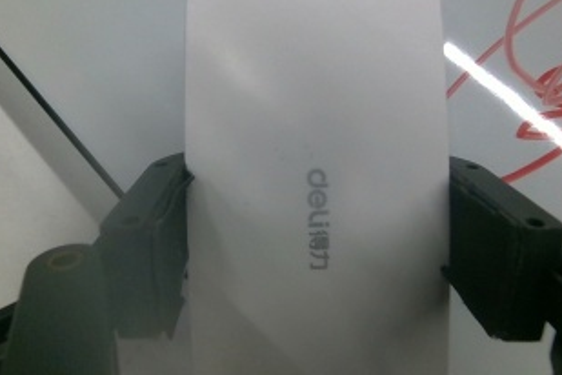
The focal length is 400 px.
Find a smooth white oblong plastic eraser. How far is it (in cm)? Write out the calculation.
Position in the image: (317, 122)
Edges: (186, 158), (446, 158)
Size in pixels = 446 - 186 = 260 px
Actual size ~ 5.8 cm
Distance = focal length * actual size / size in pixels = 400 * 5.8 / 260 = 8.9 cm
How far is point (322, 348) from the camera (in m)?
0.09
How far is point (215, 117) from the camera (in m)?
0.09
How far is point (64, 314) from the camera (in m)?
0.05
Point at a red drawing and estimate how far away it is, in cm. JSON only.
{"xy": [555, 88], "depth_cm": 11.4}
